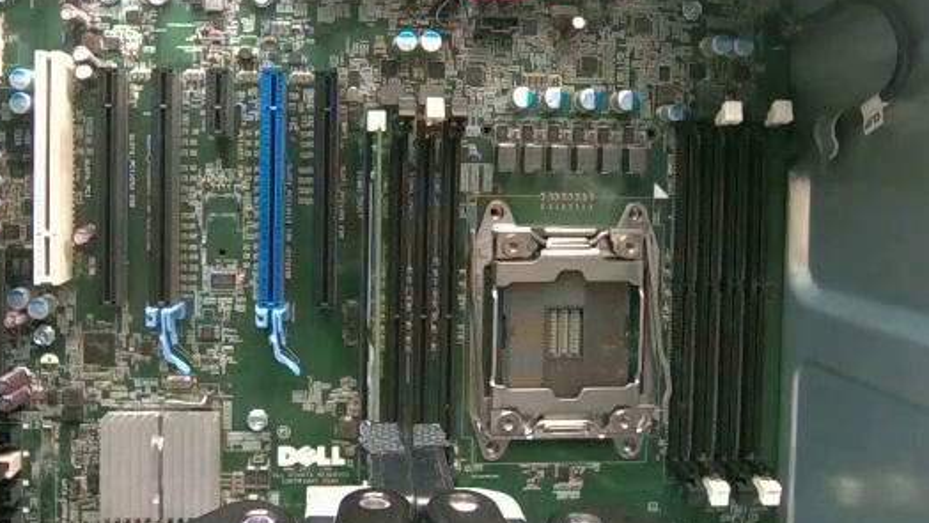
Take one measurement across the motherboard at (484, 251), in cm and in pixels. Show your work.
Real span ≈ 30.9 cm
Opposite edges: (7, 264), (783, 243)
Apparent span = √((783 − 7)² + (264 − 243)²) = 776 px
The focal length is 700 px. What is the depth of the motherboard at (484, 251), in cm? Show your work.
Depth = focal length × real span ÷ apparent span = 700 × 30.9 ÷ 776 = 27.9 cm
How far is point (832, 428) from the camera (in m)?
0.258
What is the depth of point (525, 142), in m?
0.277
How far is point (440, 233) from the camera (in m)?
0.275
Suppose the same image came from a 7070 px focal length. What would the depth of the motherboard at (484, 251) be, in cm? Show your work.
Depth = focal length × real span ÷ apparent span = 7070 × 30.9 ÷ 776 = 281.5 cm
